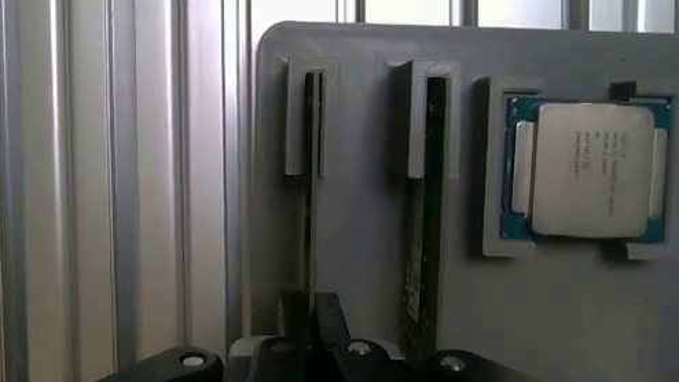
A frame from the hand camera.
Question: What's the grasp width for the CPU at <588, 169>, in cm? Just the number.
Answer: 5.2

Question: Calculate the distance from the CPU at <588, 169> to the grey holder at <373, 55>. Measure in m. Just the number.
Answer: 0.077

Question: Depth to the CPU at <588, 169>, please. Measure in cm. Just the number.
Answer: 16.8

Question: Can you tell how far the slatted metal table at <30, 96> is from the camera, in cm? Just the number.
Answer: 18.8

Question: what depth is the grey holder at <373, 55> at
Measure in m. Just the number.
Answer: 0.181

